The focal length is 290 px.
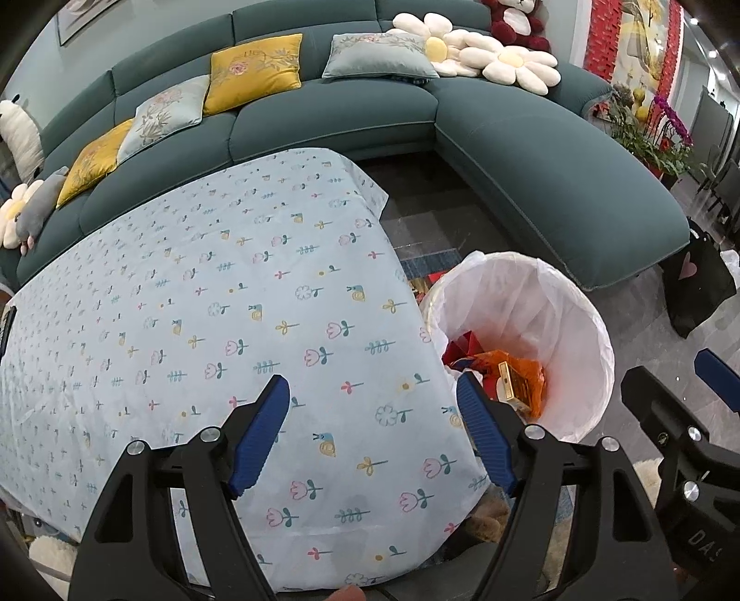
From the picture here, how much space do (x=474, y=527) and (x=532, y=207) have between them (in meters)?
0.670

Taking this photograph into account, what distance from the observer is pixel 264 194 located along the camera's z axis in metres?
0.365

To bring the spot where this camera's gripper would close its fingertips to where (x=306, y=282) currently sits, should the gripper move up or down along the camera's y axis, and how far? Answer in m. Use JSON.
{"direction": "up", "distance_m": 0.052}

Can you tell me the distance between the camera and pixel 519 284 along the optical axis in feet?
1.173

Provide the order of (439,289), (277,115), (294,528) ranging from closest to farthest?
1. (294,528)
2. (439,289)
3. (277,115)

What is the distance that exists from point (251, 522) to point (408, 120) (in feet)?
3.324

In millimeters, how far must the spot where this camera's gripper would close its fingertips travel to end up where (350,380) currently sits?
89

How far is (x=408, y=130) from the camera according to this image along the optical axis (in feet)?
2.706

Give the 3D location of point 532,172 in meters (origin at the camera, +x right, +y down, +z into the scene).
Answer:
(0.355, -0.281, 0.509)

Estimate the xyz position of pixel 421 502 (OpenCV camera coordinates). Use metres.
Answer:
(0.035, 0.140, 0.159)

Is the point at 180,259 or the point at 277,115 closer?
the point at 180,259

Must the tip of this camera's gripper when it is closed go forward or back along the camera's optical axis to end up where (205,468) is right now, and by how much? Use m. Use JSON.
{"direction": "back", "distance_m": 0.073}

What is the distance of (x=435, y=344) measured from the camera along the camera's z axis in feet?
0.850

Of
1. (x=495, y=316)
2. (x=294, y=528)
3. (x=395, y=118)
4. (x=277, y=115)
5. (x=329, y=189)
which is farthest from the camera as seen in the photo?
(x=395, y=118)

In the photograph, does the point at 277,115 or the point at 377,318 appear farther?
the point at 277,115

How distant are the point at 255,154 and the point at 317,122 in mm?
212

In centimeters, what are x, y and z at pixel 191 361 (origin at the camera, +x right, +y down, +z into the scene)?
(-16.9, 5.7, 22.6)

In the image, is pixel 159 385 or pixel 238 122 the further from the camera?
pixel 238 122

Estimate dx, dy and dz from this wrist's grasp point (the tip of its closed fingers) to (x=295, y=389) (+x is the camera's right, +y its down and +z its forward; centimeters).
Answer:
(-5.9, 3.6, 8.1)

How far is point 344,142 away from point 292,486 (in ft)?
2.974

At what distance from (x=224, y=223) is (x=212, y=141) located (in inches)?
24.38

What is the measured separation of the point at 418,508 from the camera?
6.18 inches

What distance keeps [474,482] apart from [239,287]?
27.6 centimetres

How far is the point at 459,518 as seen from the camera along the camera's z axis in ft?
0.494

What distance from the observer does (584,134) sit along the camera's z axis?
1.946 feet

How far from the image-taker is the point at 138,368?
219 mm

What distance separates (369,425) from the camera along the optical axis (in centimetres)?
19.4
